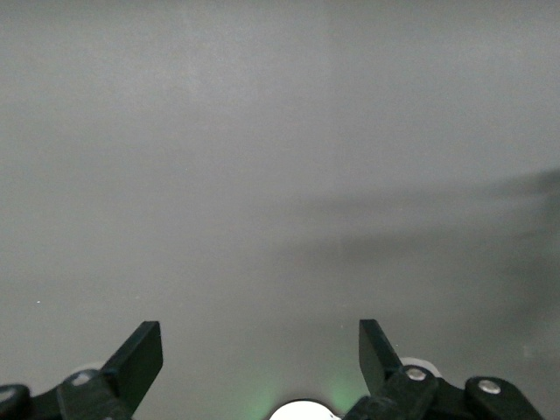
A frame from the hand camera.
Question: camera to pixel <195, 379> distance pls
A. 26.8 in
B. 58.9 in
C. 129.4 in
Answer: A

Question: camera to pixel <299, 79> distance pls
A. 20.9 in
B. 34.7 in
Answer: A

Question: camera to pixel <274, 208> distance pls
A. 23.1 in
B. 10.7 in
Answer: A

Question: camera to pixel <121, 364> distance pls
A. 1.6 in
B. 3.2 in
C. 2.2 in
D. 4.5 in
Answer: D

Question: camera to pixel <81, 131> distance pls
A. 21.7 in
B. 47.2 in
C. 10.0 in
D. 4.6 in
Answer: A

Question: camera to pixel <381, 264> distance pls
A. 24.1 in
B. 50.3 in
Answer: A

